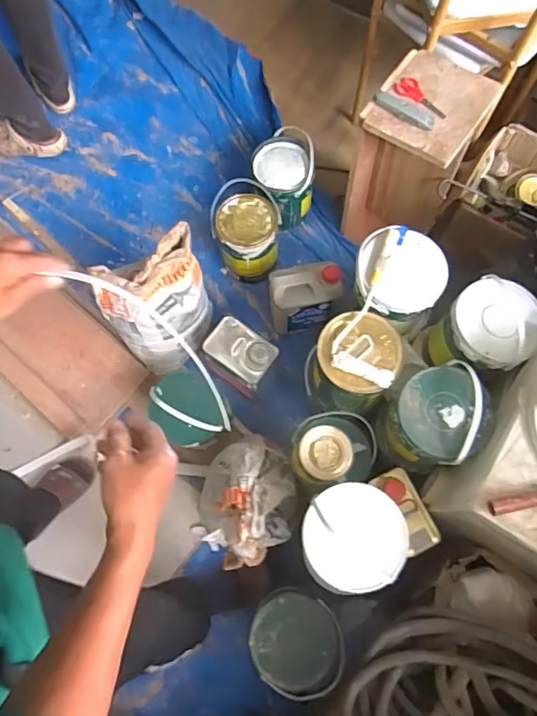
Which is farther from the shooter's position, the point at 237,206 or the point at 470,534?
the point at 237,206

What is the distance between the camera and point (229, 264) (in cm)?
158.5

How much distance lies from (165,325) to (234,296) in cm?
41.2

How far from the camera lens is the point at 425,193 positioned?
1424 mm

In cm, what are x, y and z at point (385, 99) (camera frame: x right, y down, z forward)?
(26.0, -57.0, 110.2)

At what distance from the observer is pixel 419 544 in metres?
1.054

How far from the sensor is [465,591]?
1.018m

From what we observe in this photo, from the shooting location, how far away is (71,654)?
1.263 feet

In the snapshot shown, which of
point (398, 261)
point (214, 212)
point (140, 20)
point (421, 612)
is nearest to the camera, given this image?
point (421, 612)

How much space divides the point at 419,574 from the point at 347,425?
348 millimetres

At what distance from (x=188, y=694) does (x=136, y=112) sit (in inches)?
72.76

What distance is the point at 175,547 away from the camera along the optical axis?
124.0cm

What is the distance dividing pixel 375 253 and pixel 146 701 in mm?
1191

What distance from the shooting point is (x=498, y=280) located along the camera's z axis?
0.986 meters

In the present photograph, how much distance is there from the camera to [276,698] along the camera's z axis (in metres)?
1.130

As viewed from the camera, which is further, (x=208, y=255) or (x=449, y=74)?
(x=208, y=255)

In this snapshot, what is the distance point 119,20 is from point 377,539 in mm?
2198

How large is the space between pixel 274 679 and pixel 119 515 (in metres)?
0.947

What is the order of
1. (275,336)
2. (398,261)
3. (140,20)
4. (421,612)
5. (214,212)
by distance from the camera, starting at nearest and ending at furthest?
(421,612) < (398,261) < (214,212) < (275,336) < (140,20)

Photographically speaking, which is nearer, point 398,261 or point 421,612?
point 421,612

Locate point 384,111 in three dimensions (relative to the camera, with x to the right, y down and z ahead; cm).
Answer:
(25.6, -54.5, 110.3)

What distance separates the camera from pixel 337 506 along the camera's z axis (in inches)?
34.64

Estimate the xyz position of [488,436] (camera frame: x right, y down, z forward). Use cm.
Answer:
(40.3, 14.4, 91.3)
